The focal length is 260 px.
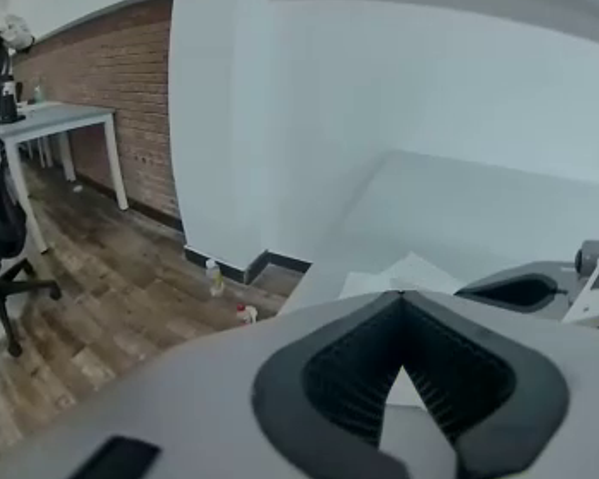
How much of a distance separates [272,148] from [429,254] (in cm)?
100.6

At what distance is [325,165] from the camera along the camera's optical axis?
1.14 m

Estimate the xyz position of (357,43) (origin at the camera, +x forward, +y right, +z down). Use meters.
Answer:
(0.800, 0.174, -0.743)

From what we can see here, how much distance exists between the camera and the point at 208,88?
3.336 feet

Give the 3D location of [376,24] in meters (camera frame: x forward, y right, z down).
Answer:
(0.728, 0.231, -0.795)

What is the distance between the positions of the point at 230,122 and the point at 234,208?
1.312 feet

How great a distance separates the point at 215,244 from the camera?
1.49m

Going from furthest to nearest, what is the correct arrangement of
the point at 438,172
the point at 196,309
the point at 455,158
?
the point at 196,309 > the point at 455,158 > the point at 438,172

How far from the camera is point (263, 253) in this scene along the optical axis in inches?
61.65

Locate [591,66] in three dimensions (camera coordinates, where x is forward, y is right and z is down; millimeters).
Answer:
(385, 1014, -587)

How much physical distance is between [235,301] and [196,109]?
97.8 centimetres

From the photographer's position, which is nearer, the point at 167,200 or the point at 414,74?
the point at 414,74

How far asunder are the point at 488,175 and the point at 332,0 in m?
0.93

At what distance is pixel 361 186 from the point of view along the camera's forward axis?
1103 millimetres

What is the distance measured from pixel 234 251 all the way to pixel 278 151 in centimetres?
57.0

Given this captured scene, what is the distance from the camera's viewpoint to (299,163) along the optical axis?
1.20 meters

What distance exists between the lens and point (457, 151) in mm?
827

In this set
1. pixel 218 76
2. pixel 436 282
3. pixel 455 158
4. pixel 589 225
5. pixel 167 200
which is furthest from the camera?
pixel 167 200

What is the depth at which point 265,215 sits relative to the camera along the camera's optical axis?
4.785 feet

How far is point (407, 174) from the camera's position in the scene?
72.4 cm

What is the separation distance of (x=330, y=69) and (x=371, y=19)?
26.1 cm

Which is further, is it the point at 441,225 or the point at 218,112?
the point at 218,112

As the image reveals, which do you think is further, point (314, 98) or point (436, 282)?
point (314, 98)
